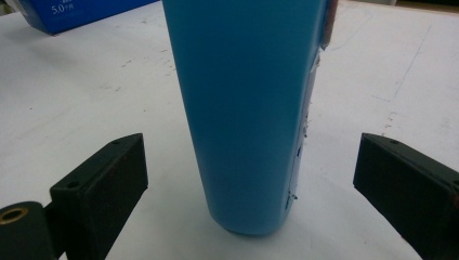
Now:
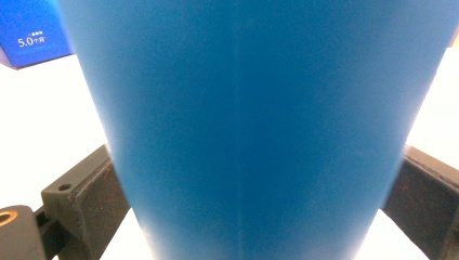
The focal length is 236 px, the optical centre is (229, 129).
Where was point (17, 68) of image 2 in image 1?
[53, 34]
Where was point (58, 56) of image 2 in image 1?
[89, 21]
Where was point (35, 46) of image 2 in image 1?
[66, 12]
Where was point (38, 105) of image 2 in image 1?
[80, 68]
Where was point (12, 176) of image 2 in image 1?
[76, 123]
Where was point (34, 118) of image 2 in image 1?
[79, 79]
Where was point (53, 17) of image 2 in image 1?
out of view
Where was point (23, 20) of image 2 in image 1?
out of view
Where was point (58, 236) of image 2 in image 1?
on the gripper
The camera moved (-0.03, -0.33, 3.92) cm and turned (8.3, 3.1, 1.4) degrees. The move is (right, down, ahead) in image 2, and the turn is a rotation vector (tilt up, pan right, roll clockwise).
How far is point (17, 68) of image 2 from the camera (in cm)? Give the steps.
Match in image 1: (53, 34)
Lens distortion: small
Without the rotation = (53, 34) rotated by (-8.3, -3.1, -1.4) degrees = (39, 73)
Disparity in x = 39 - 17 = 22 px
Pixels from centre = 39 - 229 = -190 px
Depth = (focal length * move right - pixels from centre * move ahead) / disparity = (236 * (-0.03) - (-190) * 3.92) / 22 = (-7.08 - (-744.8)) / 22 = 737.72 / 22 = 33.5 cm
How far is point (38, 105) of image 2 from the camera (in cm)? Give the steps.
Match in image 1: (80, 68)
Lens distortion: small
Without the rotation = (80, 68) rotated by (-8.3, -3.1, -1.4) degrees = (65, 106)
Disparity in x = 65 - 38 = 27 px
Pixels from centre = 65 - 229 = -164 px
Depth = (focal length * move right - pixels from centre * move ahead) / disparity = (236 * (-0.03) - (-164) * 3.92) / 27 = (-7.08 - (-642.88)) / 27 = 635.8 / 27 = 23.5 cm
